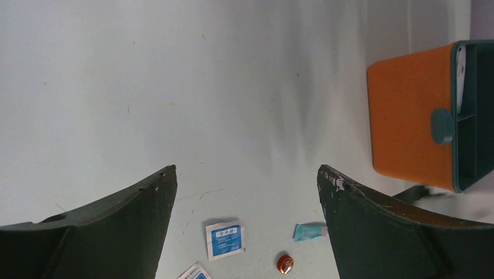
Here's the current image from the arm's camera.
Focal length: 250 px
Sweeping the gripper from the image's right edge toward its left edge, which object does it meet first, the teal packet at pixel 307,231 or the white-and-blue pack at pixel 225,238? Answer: the teal packet
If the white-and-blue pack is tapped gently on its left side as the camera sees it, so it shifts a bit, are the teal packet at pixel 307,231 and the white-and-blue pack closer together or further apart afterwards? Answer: closer together
